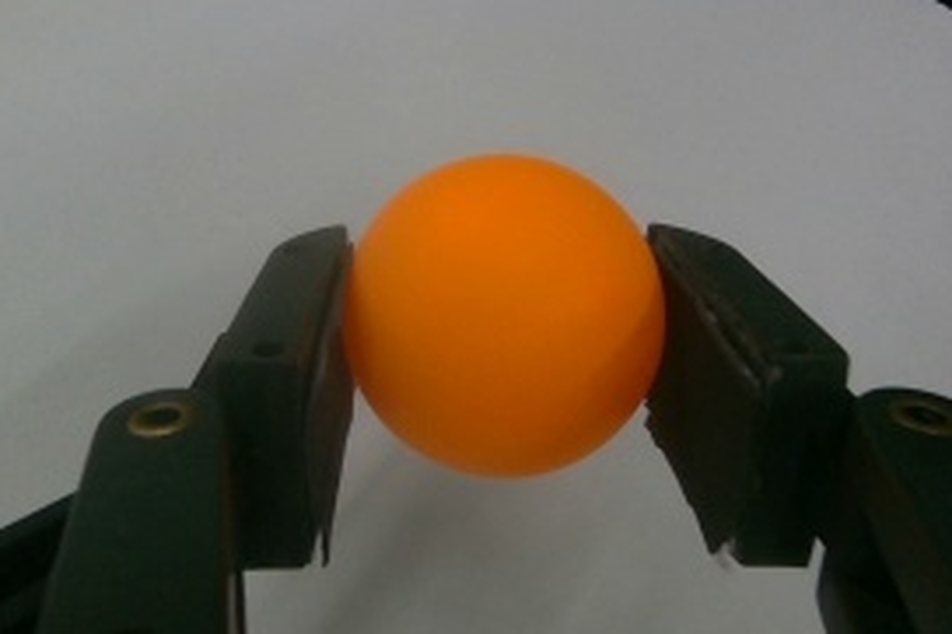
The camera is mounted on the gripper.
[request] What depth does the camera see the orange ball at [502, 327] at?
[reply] Estimated at 7.0 cm.
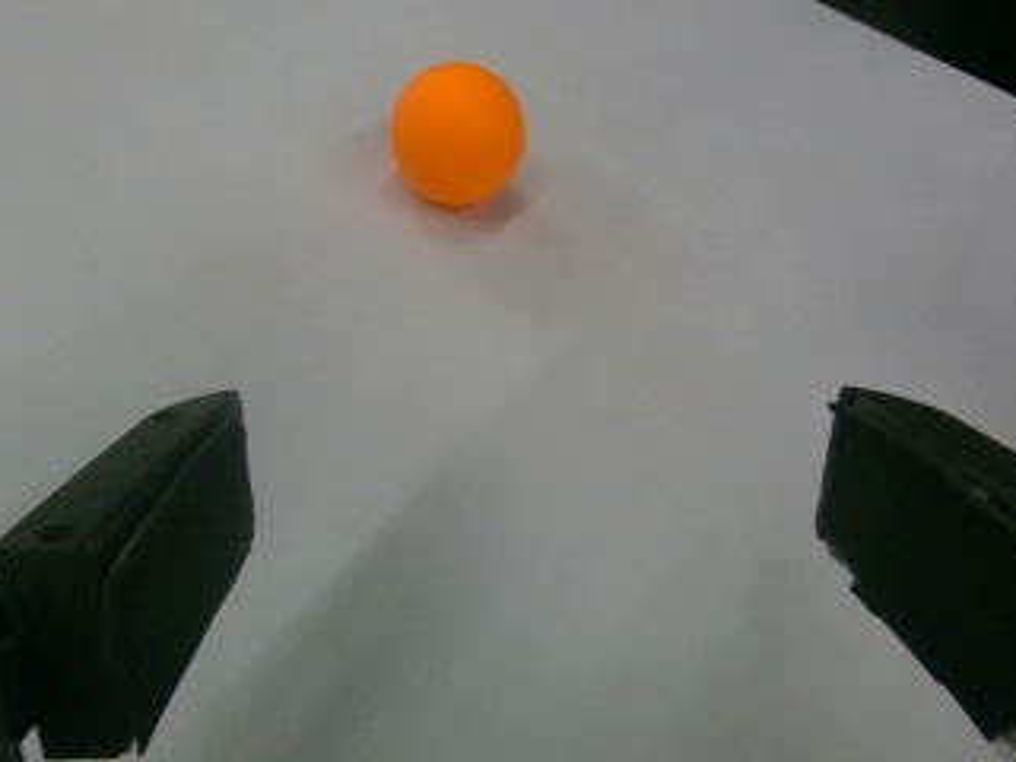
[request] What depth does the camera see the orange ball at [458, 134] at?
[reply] Estimated at 18.8 cm.
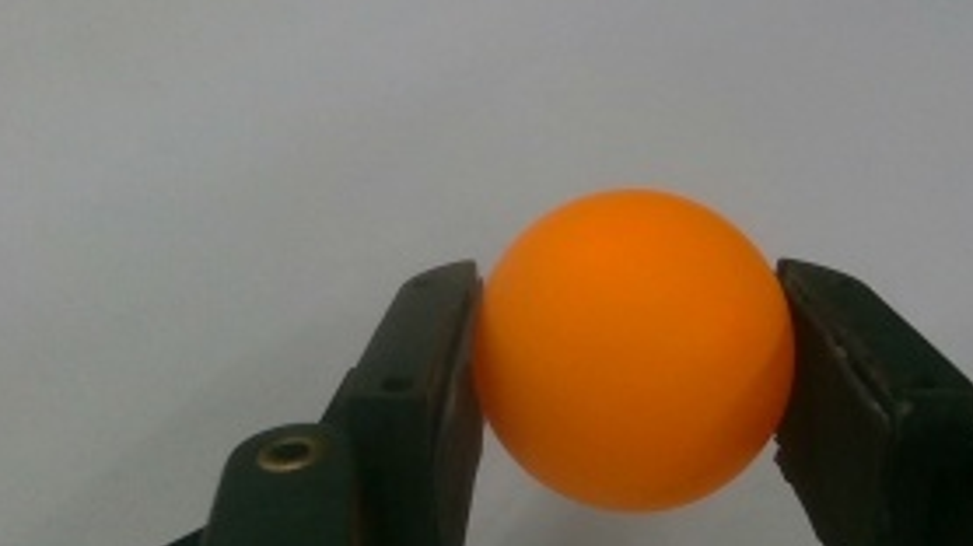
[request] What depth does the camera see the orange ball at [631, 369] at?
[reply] Estimated at 7.0 cm.
